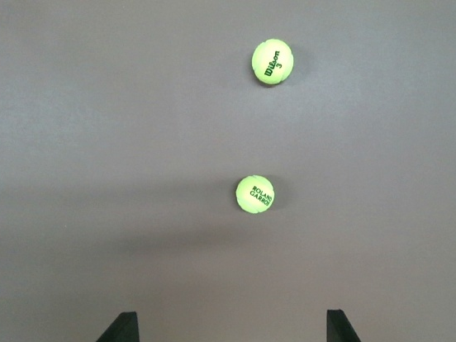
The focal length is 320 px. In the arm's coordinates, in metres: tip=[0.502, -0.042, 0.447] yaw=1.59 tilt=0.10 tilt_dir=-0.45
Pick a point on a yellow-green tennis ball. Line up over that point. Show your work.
Yellow-green tennis ball: pixel (254, 193)
Going straight down, the gripper lands at: (255, 186)
Error right in the image ≈ -0.001 m
Error up in the image ≈ -0.012 m
Image right, in the arm's axes = (cos(yaw), sin(yaw)) = (cos(1.59), sin(1.59)) = (-0.019, 1.000)
Image up, in the arm's axes = (-sin(yaw), cos(yaw)) = (-1.000, -0.019)
Move = error right * image right + error up * image up = -0.001 * (-0.019, 1.000) + (-0.012) * (-1.000, -0.019) = (0.012, -0.001) m
Goal = tip + move = (0.502, -0.042) + (0.012, -0.001) = (0.514, -0.043) m
Distance to move = sqrt(0.012^2 + (-0.001)^2) = 0.012 m
Lined up already (within 0.02 m)? 0.012 < 0.02, so yes
